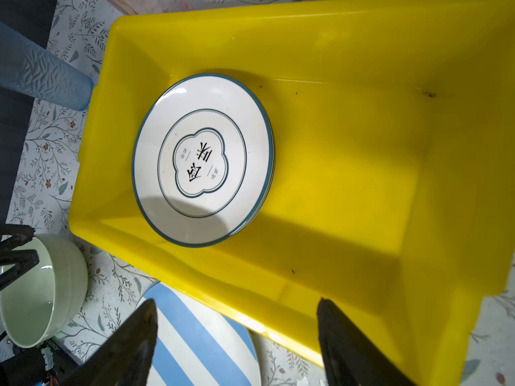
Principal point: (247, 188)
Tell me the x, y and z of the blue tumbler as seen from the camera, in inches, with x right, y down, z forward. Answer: -12.0, -6.6, 12.2
